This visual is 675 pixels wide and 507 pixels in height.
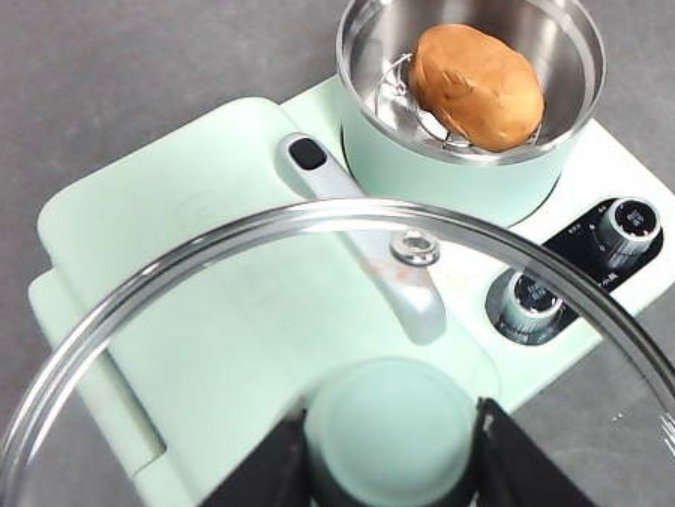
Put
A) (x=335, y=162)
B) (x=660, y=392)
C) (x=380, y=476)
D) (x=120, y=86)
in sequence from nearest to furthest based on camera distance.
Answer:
(x=380, y=476) → (x=660, y=392) → (x=335, y=162) → (x=120, y=86)

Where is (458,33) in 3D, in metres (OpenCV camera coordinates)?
(0.073, -0.132, 0.408)

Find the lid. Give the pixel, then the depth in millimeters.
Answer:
(201, 399), 358 millimeters

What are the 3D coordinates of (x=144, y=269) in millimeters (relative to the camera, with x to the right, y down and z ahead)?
(-46, 4, 168)

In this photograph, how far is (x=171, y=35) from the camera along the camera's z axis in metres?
0.581

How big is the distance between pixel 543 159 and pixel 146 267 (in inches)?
10.60

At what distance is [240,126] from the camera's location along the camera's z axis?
44.0cm

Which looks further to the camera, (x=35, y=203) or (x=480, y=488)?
(x=35, y=203)

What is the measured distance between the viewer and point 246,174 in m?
0.422

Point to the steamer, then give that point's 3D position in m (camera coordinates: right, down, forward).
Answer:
(426, 180), at (0.051, -0.042, 0.388)

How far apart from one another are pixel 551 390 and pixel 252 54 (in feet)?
1.165

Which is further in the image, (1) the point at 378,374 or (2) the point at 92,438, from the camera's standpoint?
(2) the point at 92,438

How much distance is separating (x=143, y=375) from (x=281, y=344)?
0.073m

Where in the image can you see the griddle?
[224, 338]

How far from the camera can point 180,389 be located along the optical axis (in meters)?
0.362

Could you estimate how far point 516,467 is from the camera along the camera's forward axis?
93mm

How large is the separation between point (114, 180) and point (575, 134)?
272 millimetres

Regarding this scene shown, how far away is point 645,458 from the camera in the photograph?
16.50 inches

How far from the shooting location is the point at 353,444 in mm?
107

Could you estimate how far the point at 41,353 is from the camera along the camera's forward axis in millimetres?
463
